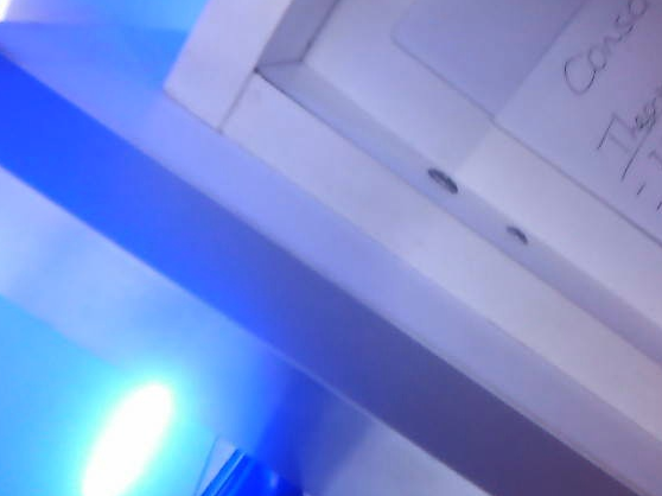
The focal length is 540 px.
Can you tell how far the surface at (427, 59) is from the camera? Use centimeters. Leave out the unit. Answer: 19.1
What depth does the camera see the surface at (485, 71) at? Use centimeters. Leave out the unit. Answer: 18.9
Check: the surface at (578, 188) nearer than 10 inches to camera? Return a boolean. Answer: true
